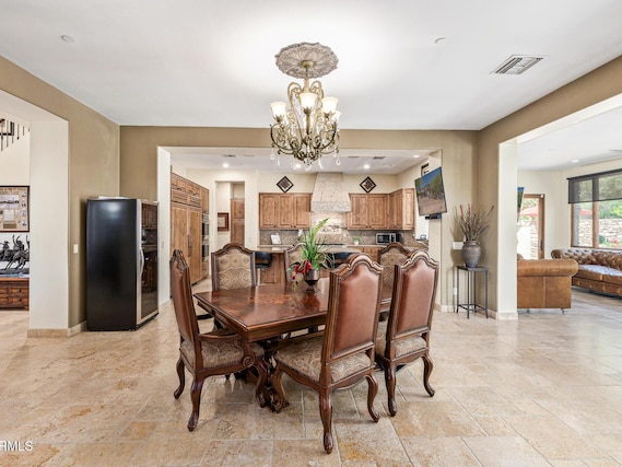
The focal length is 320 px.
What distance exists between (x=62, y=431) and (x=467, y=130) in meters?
5.83

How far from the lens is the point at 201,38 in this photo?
2.53 m

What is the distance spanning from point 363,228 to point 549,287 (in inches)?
174

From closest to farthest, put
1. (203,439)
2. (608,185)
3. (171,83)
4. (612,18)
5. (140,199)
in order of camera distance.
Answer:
(203,439) < (612,18) < (171,83) < (140,199) < (608,185)

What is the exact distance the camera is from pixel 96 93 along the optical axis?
11.7 ft

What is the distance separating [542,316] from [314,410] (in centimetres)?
433

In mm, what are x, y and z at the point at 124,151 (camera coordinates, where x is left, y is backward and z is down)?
(2820, -4733, -1234)

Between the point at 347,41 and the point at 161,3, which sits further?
the point at 347,41

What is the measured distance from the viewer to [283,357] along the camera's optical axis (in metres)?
2.12

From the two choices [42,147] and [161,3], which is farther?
[42,147]

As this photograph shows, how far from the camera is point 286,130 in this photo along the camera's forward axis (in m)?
3.02

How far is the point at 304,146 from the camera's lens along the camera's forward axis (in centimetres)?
293

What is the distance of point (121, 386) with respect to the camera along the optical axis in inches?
103

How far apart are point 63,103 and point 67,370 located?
2.90 meters

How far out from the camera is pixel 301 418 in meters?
2.20

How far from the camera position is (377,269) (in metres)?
2.02

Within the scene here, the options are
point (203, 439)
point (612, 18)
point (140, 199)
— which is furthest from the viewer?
point (140, 199)

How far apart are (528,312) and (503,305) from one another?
2.60 ft

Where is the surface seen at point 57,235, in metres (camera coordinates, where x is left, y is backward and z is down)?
(3.00, -3.69, 0.03)

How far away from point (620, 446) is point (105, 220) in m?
5.05

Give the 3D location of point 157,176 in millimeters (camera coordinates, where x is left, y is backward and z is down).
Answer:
(2310, -4743, -856)

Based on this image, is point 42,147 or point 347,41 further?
point 42,147

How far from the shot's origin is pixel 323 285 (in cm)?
321
